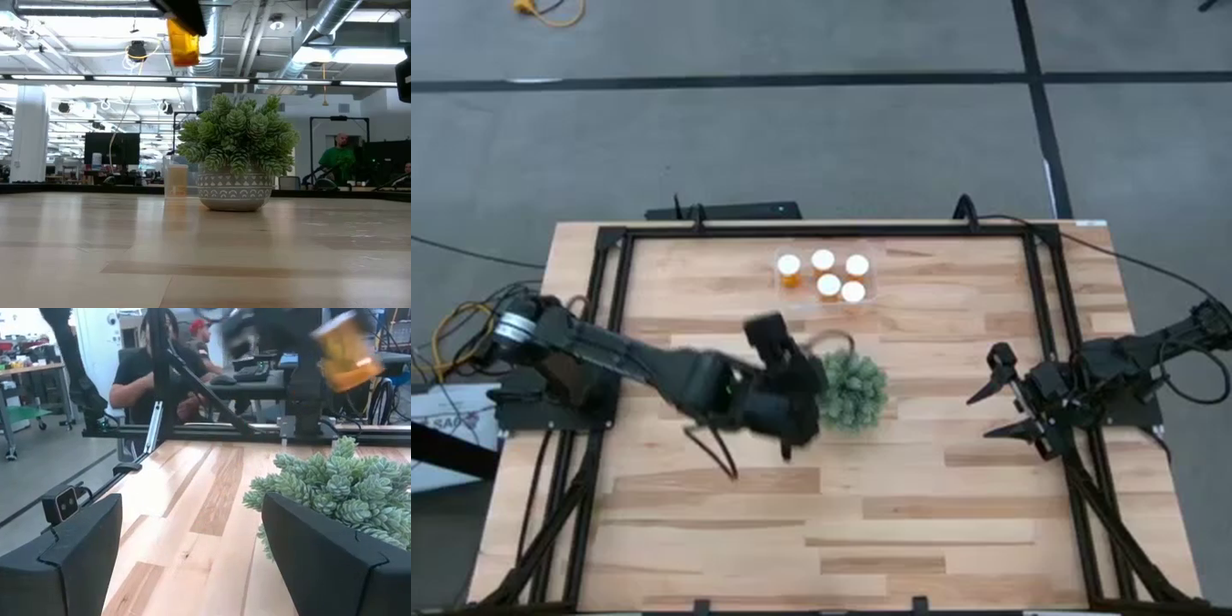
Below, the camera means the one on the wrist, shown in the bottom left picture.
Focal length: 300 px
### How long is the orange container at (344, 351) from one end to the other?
6.7 centimeters

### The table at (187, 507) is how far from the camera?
48.2 centimeters

